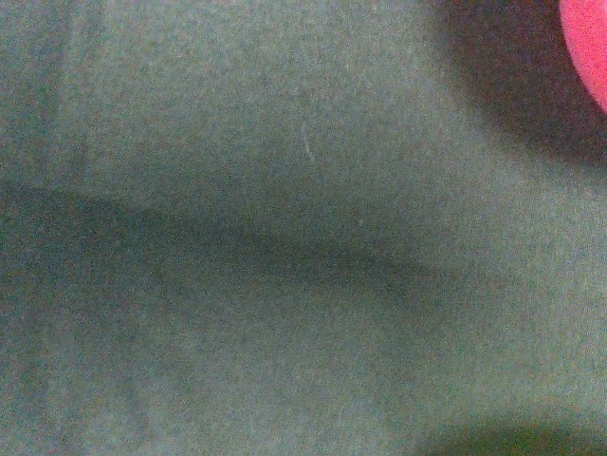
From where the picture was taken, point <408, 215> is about 17.4cm away.
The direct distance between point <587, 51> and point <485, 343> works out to 8.8cm.
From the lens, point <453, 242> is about 17.3cm away.
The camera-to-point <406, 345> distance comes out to 17.4cm.
